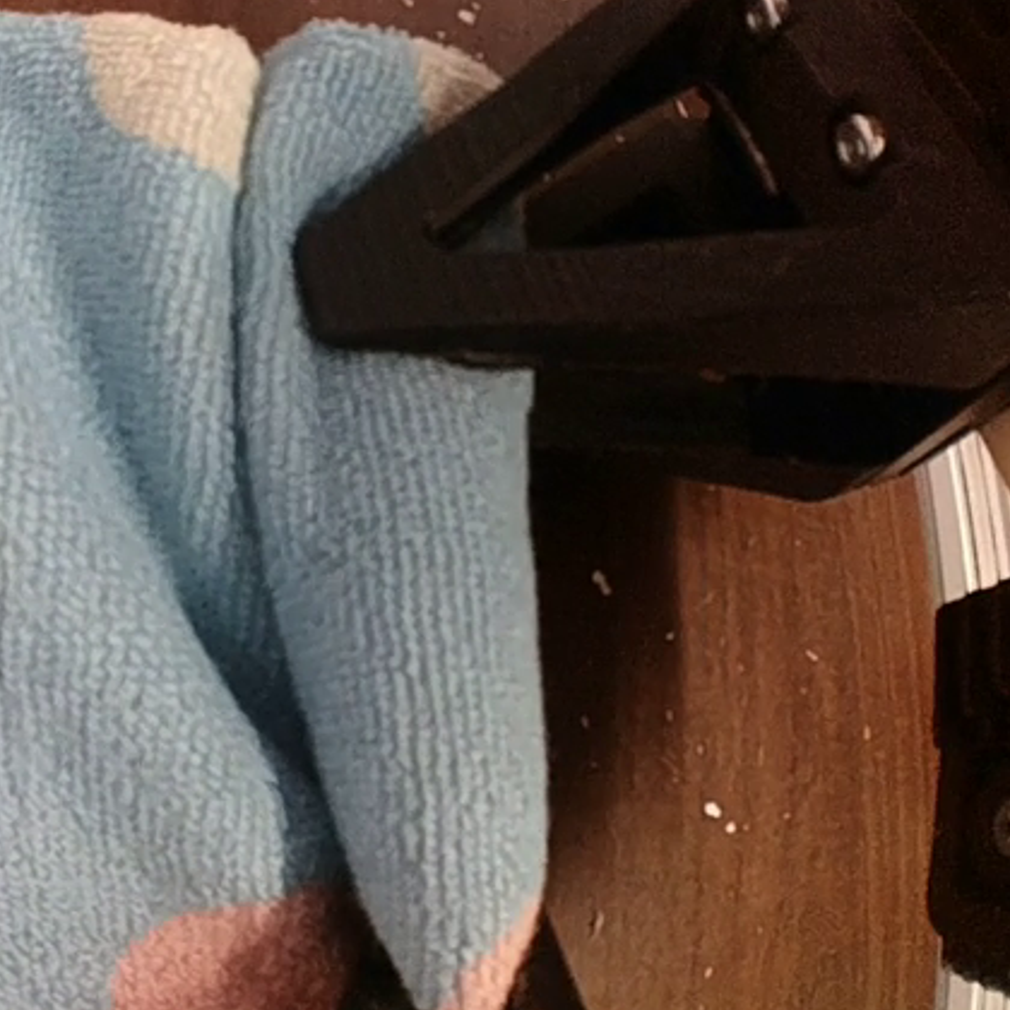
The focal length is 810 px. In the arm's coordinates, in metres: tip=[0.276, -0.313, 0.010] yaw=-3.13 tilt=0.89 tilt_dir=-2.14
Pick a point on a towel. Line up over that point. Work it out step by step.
Towel: pixel (104, 652)
Where the gripper would land: (448, 923)
Error right in the image ~ -0.046 m
Error up in the image ~ 0.032 m
Image right, in the arm's axes = (cos(yaw), sin(yaw)) = (cos(-3.13), sin(-3.13)) = (-1.000, -0.012)
Image up, in the arm's axes = (-sin(yaw), cos(yaw)) = (0.012, -1.000)
Move = error right * image right + error up * image up = -0.046 * (-1.000, -0.012) + 0.032 * (0.012, -1.000) = (0.046, -0.031) m
Target = tip + move = (0.276, -0.313) + (0.046, -0.031) = (0.322, -0.344) m
Distance to move = sqrt(0.046**2 + (-0.031)**2) = 0.055 m
Lined up before moving (within 0.02 m)? 0.055 >= 0.02, so no
